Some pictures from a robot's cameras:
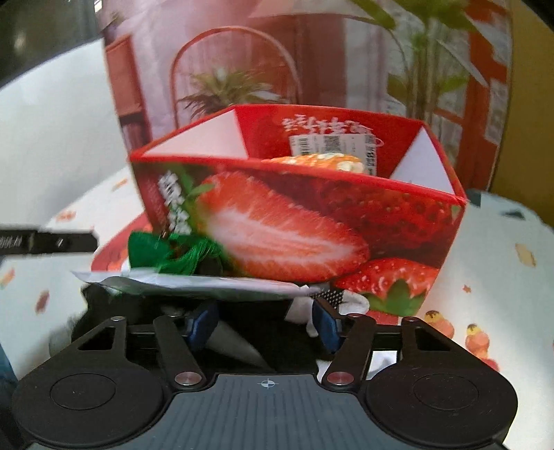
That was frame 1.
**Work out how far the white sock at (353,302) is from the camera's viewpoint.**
21.1 cm, roughly.

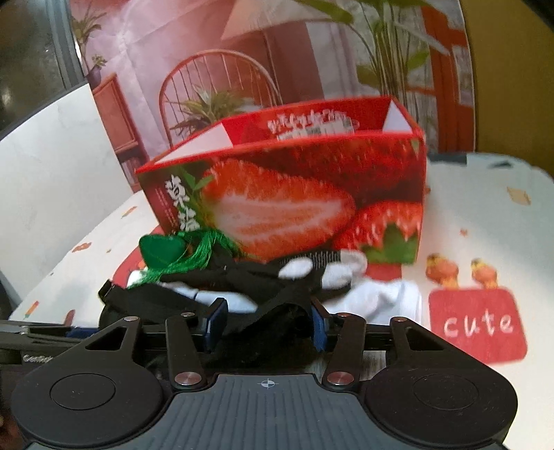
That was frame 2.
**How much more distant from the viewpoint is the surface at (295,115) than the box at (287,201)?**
Estimated 15.4 cm.

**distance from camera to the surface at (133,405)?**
4.3 cm, roughly.

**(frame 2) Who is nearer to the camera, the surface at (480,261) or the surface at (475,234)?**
Pretty sure it's the surface at (480,261).

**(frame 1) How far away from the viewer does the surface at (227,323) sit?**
It's roughly 19.3 cm from the lens.

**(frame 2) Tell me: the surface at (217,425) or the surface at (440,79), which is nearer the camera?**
The surface at (217,425) is nearer.

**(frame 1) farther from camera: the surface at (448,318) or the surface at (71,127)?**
Farther: the surface at (71,127)

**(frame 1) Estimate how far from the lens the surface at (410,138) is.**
It's roughly 29.9 cm from the lens.

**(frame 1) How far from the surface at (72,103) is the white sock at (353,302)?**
Close to 128.7 cm.

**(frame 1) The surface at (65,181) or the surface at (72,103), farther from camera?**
I think the surface at (65,181).

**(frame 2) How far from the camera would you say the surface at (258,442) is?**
Estimated at 3.8 cm.

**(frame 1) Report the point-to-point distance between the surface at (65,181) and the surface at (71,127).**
Somewhere around 25.8 cm.

